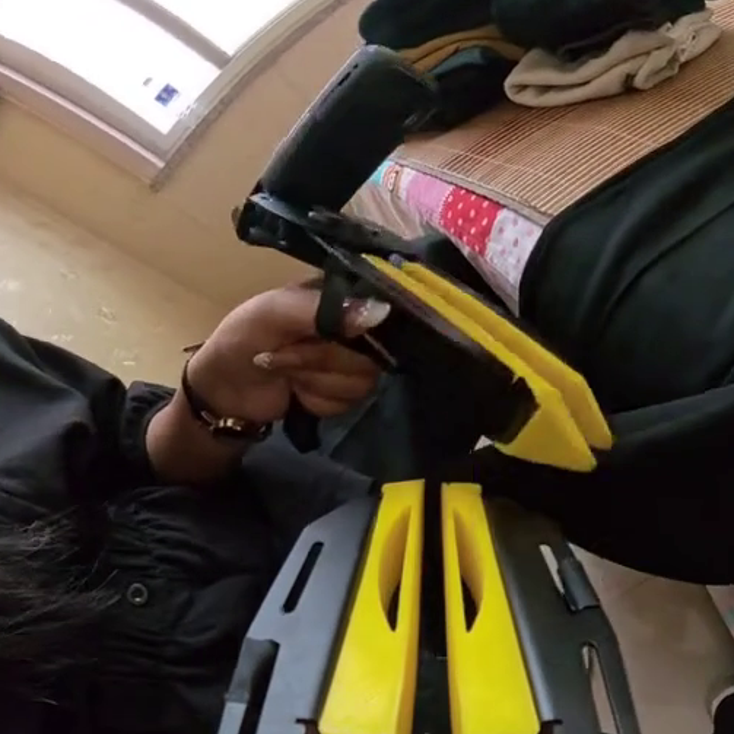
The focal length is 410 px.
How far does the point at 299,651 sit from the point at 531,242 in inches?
13.04

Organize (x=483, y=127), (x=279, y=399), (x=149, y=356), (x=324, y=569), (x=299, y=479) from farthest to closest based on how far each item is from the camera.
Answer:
(x=149, y=356), (x=483, y=127), (x=299, y=479), (x=279, y=399), (x=324, y=569)

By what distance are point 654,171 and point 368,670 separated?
0.36m

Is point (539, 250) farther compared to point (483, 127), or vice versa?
point (483, 127)

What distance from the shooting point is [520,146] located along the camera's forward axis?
40.2 centimetres

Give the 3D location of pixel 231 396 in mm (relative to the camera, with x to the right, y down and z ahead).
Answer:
(-74, 13, 222)

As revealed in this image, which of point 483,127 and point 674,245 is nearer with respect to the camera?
point 674,245

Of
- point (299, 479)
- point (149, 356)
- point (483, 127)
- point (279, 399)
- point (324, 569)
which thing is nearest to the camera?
point (324, 569)

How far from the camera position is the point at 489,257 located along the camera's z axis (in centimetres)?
37.3

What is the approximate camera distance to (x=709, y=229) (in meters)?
0.21

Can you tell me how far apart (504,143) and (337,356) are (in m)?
0.38

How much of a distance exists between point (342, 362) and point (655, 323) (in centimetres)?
18.2

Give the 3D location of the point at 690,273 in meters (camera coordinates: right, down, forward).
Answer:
(0.188, -0.071, 0.201)

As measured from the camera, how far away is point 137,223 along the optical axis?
119.5 centimetres

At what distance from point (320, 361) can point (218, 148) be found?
4.121 ft

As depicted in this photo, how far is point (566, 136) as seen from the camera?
0.36 metres

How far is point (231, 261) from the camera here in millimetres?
1341

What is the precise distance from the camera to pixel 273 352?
0.20 m

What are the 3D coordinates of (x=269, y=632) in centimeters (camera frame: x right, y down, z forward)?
(-2.0, 4.8, 6.5)

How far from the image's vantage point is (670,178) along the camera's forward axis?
24.0 cm

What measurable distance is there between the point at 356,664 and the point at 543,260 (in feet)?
1.02

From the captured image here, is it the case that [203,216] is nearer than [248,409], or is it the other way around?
[248,409]

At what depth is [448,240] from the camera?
44.7 centimetres
